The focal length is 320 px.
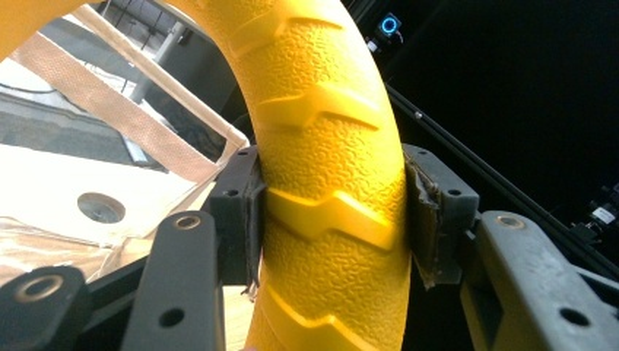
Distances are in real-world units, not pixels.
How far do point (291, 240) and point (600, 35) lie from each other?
1.228 m

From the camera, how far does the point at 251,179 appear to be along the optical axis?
0.283 ft

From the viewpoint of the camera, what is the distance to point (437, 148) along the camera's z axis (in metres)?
1.074

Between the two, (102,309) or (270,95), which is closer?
(102,309)

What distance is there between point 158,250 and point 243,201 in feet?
0.069

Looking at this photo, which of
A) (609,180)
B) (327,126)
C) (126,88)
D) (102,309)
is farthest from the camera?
(609,180)

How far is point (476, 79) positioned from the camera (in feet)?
3.433

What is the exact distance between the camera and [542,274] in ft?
0.189

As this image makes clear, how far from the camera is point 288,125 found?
8.6 centimetres

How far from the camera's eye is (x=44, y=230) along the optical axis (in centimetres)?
27.9

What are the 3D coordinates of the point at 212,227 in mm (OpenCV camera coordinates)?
(-22, 12, 72)

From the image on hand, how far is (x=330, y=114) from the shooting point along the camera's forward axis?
83 mm

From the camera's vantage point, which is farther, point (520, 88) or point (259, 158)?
point (520, 88)

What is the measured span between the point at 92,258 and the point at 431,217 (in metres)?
0.322

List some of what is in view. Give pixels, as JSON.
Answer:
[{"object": "yellow ring", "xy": [332, 205]}, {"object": "clear plastic bag", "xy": [89, 176]}]

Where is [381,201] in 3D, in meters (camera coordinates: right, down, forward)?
(0.019, 0.007, 0.083)

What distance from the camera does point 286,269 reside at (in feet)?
0.273

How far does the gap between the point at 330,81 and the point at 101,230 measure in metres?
0.329
